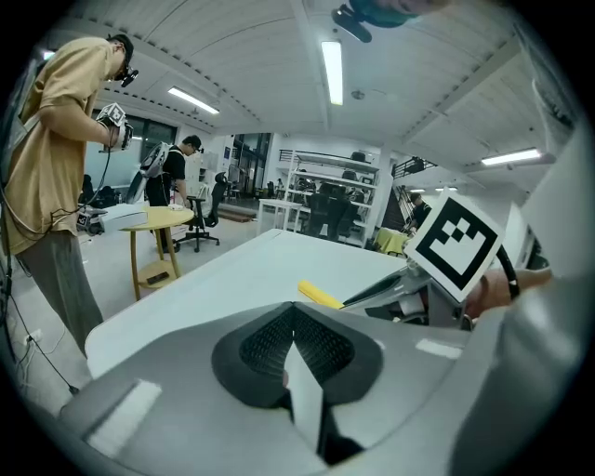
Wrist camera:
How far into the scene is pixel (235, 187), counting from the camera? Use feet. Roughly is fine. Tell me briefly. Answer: I'd estimate 18 feet.
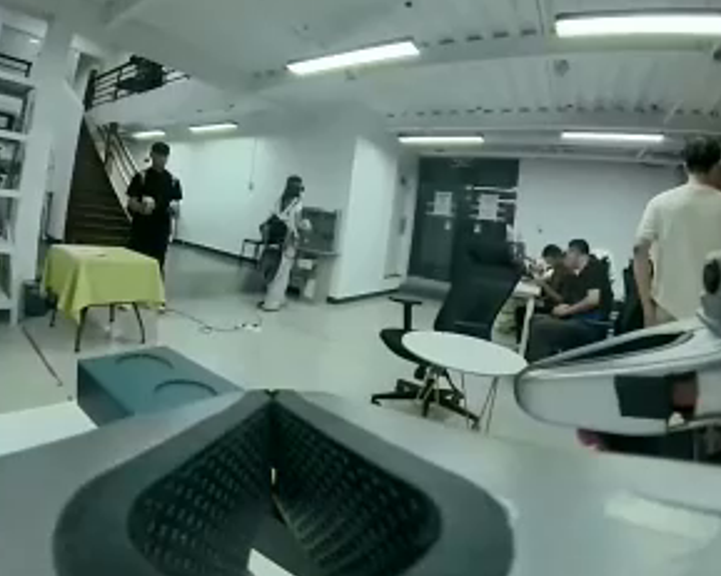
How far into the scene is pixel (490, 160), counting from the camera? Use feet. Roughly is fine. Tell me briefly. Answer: I'd estimate 20 feet.
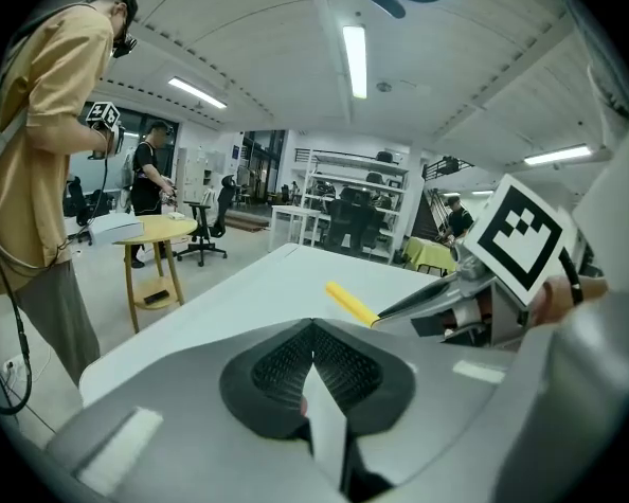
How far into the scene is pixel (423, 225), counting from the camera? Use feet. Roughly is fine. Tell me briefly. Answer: I'd estimate 18 feet.
